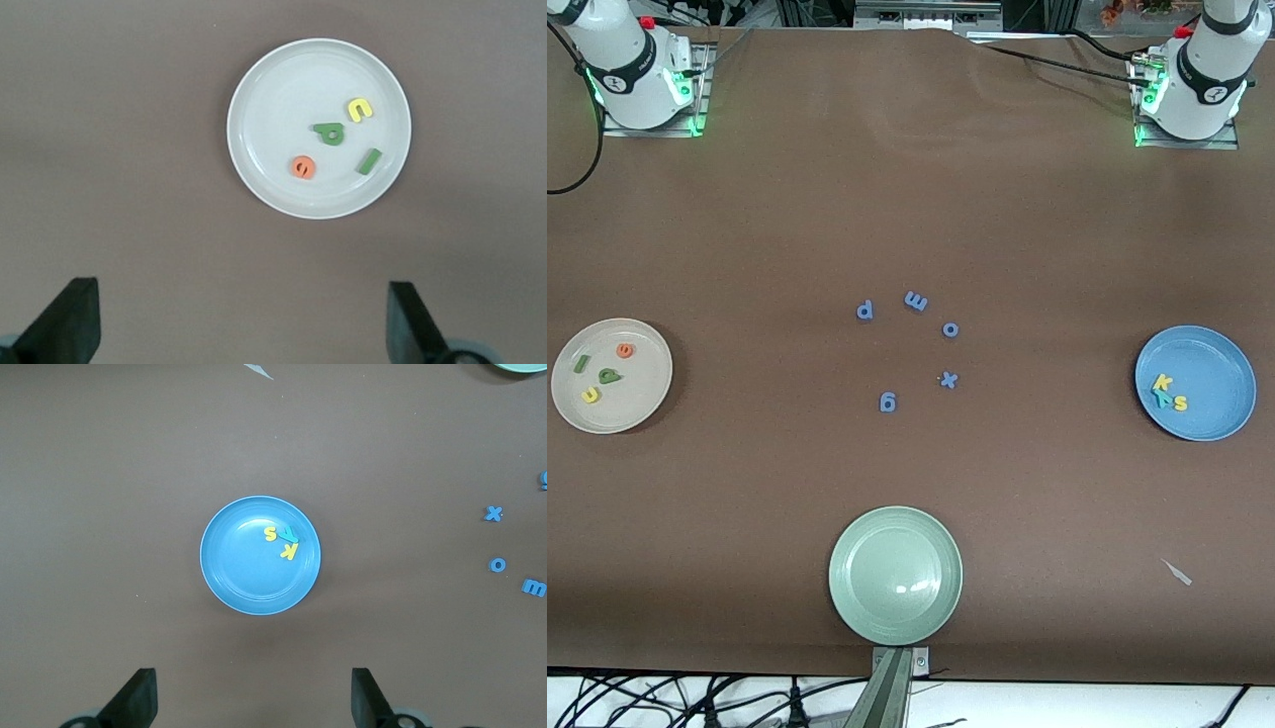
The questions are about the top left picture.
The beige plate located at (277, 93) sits 0.39 metres from the gripper's fingertips.
